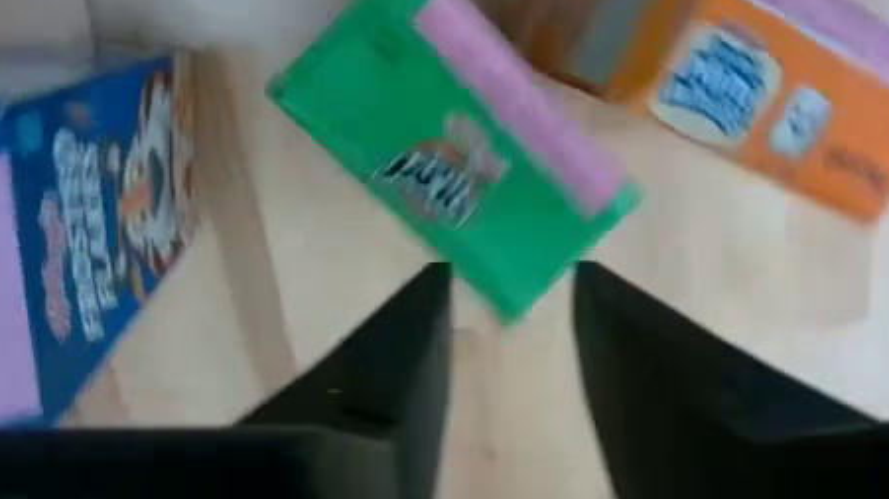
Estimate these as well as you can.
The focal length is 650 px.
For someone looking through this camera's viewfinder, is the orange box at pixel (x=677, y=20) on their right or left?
right
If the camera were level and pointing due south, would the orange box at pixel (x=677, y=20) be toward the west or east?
west
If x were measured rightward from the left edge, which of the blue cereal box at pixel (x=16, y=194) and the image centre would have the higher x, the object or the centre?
the centre
